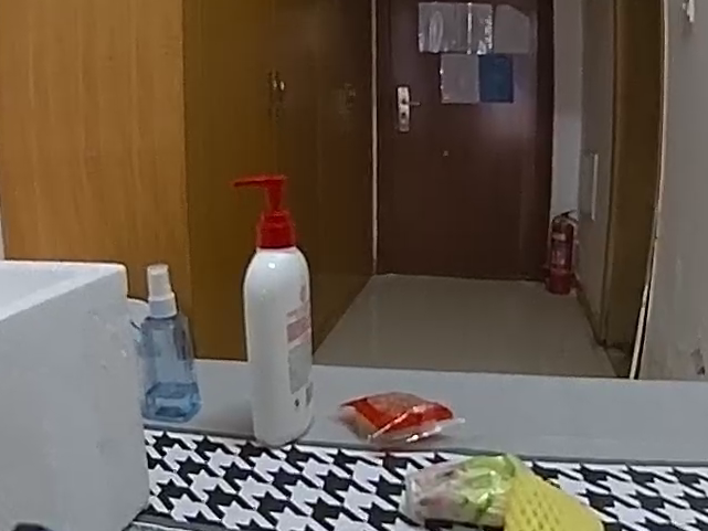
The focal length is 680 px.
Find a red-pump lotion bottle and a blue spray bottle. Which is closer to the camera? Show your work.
Red-pump lotion bottle: at (278, 348), depth ≈ 48.7 cm
Blue spray bottle: at (168, 364), depth ≈ 54.9 cm
Comparison: 48.7 < 54.9
Closer: red-pump lotion bottle
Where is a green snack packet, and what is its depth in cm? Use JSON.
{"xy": [458, 486], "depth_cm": 39.7}
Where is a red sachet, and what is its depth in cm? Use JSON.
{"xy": [398, 416], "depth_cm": 50.2}
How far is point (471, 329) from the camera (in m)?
3.164
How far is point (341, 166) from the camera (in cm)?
320.4
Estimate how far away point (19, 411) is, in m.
0.302
